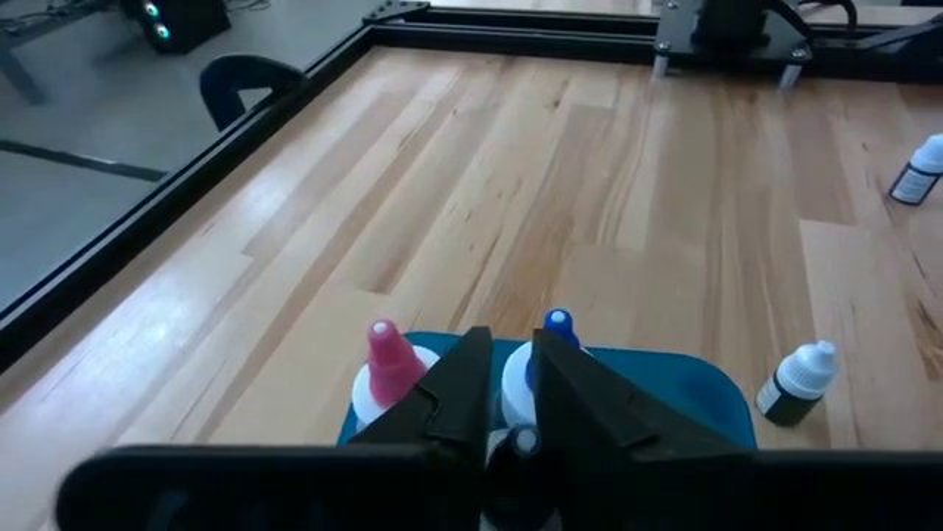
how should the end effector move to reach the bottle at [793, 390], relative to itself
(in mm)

121 mm right, 57 mm down, 70 mm forward.

